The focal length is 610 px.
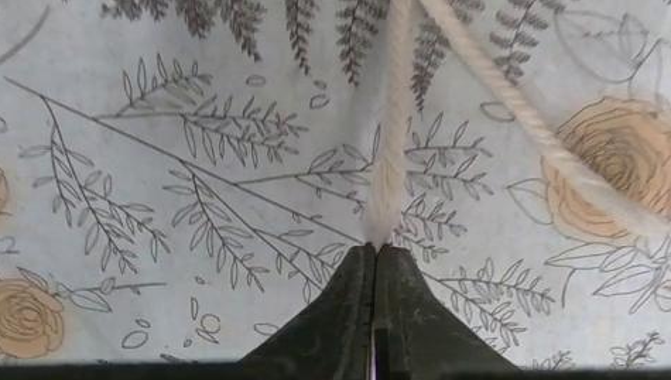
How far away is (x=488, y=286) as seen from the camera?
168 millimetres

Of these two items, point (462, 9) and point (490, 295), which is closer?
point (462, 9)

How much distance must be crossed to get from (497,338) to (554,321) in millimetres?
17

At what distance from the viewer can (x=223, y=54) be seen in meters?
0.16

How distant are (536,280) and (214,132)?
0.10 m

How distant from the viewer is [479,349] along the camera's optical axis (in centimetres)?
8.1

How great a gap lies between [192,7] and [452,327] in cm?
10.6

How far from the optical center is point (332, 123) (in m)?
0.16

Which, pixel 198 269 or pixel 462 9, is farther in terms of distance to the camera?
pixel 198 269

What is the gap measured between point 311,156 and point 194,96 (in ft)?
0.11

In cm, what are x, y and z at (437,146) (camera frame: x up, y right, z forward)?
(1.1, 2.7, 15.8)

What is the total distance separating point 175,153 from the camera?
0.17m

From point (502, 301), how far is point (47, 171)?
13.0 centimetres

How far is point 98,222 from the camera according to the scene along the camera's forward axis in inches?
6.85

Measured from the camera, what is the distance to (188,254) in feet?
0.57

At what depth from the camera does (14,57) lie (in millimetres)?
162

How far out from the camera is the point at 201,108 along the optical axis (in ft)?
0.53

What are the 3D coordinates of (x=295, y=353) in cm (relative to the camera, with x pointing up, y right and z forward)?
(-2.1, -0.5, 8.0)

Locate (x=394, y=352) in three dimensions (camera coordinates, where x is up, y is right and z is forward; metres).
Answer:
(-0.022, 0.008, 0.081)

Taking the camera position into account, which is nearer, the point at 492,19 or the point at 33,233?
the point at 492,19

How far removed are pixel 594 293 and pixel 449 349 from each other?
0.10 m
